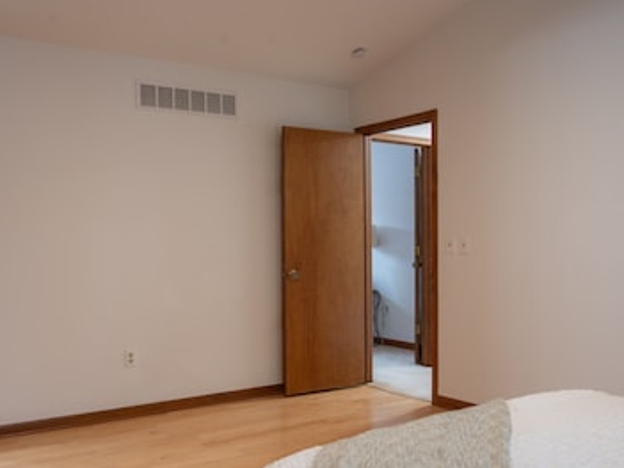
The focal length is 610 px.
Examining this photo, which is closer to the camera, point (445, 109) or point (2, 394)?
point (2, 394)

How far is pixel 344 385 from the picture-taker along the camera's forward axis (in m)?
4.75

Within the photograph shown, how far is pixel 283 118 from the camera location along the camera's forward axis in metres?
4.68

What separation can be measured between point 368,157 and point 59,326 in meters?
2.66

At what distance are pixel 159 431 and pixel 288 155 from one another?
2.12 meters

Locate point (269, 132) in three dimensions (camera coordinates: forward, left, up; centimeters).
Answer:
(460, 33, 76)

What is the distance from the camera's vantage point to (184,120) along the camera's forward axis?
4.19m

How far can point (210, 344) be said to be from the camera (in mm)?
4281

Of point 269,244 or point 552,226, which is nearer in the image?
point 552,226

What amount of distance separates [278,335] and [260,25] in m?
2.22

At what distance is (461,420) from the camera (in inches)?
62.3

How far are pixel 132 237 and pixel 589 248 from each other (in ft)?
8.99

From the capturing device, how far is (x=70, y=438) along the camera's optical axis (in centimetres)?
345

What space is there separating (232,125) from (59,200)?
1352mm

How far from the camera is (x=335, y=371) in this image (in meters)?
4.69

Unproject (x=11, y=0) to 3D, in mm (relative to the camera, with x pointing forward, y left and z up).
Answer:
(3227, 1624, 1255)

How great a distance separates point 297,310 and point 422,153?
2087mm

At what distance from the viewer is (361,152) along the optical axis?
16.0 feet

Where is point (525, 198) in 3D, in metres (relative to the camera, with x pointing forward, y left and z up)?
(3.68, -1.25, 0.21)

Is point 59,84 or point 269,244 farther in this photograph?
point 269,244

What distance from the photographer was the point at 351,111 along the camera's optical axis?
502 cm
